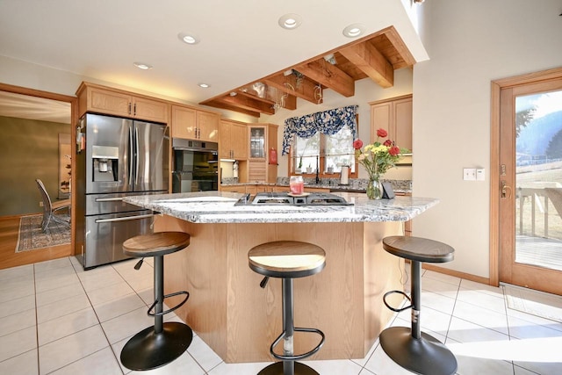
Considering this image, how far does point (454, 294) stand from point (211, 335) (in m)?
2.20

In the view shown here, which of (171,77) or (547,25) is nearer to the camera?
(547,25)

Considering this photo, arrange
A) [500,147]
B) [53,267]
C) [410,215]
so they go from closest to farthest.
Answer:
[410,215] < [500,147] < [53,267]

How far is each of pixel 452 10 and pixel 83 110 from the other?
450 centimetres

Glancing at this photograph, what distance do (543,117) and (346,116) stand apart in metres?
2.37

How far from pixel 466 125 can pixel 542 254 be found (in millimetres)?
1427

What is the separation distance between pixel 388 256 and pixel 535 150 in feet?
6.33

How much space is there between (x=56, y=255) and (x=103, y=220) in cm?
112

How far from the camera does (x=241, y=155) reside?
4988 millimetres

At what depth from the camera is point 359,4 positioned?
1801 mm

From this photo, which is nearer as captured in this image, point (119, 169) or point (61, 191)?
point (119, 169)

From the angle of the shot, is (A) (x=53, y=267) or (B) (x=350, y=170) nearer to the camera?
(A) (x=53, y=267)

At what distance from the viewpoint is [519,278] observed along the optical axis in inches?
91.6

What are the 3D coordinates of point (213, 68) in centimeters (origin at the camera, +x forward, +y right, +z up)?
(293, -84, 148)

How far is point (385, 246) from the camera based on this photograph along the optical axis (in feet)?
4.75

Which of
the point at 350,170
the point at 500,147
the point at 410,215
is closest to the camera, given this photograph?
the point at 410,215

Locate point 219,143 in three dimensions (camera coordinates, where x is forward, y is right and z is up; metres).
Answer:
(4.45, -1.16, 0.83)

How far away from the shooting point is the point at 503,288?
233 centimetres

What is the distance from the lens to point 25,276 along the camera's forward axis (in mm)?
2615

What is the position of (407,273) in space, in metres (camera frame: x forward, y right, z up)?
(2.62, 1.42, -0.96)

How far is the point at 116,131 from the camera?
2992 millimetres

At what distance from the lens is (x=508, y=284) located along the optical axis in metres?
2.37

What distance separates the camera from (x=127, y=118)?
10.3 feet
